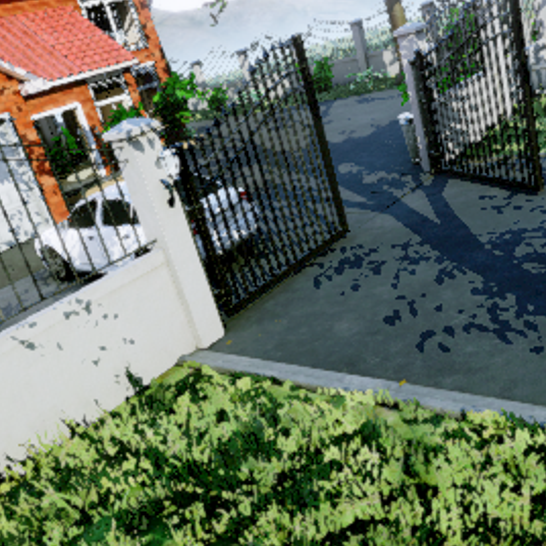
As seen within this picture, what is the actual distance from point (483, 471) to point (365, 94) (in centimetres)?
2162

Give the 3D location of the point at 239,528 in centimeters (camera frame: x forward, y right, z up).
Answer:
(439, -20, -170)

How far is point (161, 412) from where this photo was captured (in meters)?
6.03

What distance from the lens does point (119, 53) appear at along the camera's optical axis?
65.4 feet

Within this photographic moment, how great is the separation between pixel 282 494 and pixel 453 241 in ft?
15.9

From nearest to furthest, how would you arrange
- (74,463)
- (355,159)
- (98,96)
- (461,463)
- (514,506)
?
(514,506) < (461,463) < (74,463) < (355,159) < (98,96)

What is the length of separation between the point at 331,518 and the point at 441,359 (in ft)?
7.12

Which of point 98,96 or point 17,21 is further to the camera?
point 98,96

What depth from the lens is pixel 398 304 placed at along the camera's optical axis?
23.5 feet

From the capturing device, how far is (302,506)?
4.65 m

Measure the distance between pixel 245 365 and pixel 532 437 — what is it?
3.06m

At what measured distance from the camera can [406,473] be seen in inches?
185

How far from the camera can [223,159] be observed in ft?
62.6

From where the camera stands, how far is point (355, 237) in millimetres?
9603

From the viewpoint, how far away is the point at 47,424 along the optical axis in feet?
20.7

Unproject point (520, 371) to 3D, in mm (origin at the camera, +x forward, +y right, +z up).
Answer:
(5371, 2103, -831)

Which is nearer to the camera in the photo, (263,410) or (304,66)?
(263,410)

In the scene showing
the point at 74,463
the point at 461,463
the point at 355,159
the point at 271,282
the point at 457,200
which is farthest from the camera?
the point at 355,159

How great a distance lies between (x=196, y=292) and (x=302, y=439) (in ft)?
8.52

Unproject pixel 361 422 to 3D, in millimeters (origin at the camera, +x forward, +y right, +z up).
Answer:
(5170, 727, -1191)

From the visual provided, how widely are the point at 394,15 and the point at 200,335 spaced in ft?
61.9

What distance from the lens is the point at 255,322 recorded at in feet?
25.6

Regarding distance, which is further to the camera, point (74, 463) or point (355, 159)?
point (355, 159)
